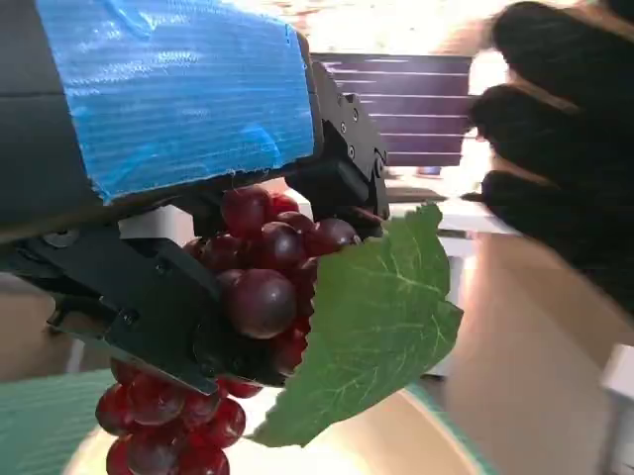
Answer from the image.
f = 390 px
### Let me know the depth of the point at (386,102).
about 1.358 m

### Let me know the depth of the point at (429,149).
about 1.380 m

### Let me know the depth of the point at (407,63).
about 1.316 m

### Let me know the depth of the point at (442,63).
about 1.301 m

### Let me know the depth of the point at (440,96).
about 1.326 m

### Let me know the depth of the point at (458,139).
about 1.355 m

